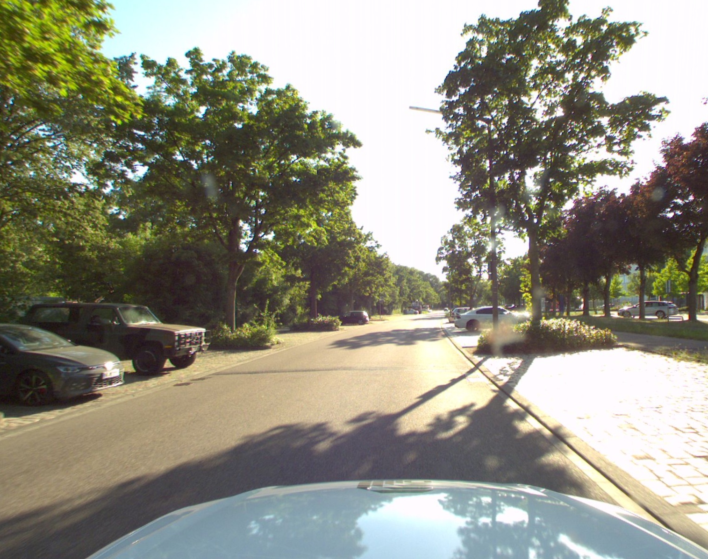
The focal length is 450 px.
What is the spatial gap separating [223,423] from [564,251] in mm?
41918

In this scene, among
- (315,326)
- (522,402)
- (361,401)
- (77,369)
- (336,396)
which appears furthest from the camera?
(315,326)

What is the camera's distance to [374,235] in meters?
51.0

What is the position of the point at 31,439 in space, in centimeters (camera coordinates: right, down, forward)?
(-431, 213, 633)

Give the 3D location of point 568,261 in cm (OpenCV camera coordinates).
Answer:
(2081, -169, 4259)

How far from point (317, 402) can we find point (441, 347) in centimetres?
1141

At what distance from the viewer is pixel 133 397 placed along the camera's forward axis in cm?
956

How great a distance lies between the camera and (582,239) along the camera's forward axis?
1418 inches

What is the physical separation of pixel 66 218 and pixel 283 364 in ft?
44.9

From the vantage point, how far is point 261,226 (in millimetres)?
21548

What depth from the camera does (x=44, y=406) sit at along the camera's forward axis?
848 centimetres

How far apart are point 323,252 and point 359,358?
20.0 m

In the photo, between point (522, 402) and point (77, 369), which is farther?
point (77, 369)

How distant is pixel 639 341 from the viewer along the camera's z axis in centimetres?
1406

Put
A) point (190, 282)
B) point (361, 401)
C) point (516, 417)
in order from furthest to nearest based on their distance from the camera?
1. point (190, 282)
2. point (361, 401)
3. point (516, 417)

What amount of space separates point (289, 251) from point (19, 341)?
2571 cm

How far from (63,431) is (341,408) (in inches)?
155

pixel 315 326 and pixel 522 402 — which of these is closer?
pixel 522 402

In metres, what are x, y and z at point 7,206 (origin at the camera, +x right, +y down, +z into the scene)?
(-13.73, -2.82, 19.47)

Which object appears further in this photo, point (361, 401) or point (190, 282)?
point (190, 282)

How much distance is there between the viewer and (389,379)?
33.3 ft

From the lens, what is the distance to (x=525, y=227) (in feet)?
46.8

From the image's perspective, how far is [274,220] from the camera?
2291 cm
